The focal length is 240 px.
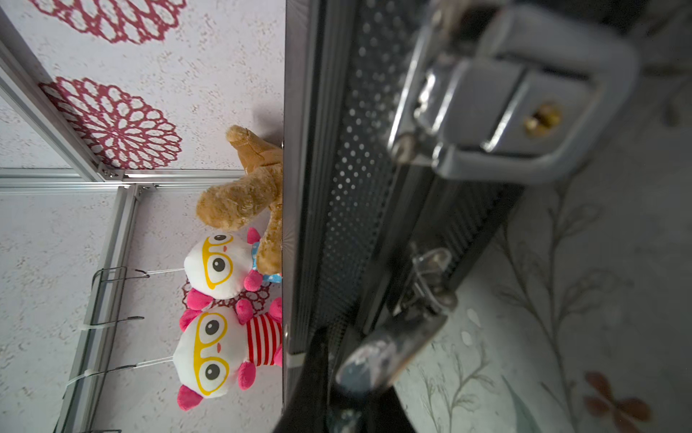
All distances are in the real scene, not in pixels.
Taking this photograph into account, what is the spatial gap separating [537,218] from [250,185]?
333 mm

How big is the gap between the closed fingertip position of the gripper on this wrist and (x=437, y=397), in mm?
80

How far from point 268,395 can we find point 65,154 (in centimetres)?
54.8

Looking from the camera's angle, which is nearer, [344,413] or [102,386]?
[344,413]

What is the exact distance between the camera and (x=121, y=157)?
50.4 centimetres

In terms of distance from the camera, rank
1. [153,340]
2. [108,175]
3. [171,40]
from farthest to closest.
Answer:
[108,175]
[153,340]
[171,40]

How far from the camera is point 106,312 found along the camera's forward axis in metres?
0.414

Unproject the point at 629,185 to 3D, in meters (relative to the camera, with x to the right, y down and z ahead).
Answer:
(0.072, -0.006, 0.061)

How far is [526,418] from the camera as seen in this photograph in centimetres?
8.8

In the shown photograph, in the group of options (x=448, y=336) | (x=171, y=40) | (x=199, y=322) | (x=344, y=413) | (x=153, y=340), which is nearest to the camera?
(x=344, y=413)

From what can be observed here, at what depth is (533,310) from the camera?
8.4 centimetres

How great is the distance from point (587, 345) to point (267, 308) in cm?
48.0

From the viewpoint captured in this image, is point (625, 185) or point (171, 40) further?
point (171, 40)

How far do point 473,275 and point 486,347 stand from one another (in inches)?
1.10

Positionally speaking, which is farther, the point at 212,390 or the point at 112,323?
the point at 112,323

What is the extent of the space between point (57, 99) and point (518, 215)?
0.625 meters

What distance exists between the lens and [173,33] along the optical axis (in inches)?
13.60

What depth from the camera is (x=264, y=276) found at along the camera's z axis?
1.518 feet

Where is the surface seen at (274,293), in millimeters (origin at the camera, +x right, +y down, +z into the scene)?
(-143, 158, 504)

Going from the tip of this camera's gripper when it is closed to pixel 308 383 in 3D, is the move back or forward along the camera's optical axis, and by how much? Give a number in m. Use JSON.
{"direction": "back", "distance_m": 0.030}

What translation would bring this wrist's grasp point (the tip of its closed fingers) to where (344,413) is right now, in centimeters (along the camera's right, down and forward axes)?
(0.0, -0.3, -3.4)

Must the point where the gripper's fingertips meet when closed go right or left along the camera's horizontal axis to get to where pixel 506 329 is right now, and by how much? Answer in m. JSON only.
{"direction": "right", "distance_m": 0.063}

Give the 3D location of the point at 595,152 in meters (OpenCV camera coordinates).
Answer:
(0.070, -0.015, 0.067)

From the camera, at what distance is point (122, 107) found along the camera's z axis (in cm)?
42.0

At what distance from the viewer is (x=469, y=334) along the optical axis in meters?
0.112

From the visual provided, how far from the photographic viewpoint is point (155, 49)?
0.358 metres

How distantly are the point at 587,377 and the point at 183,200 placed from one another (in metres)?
0.670
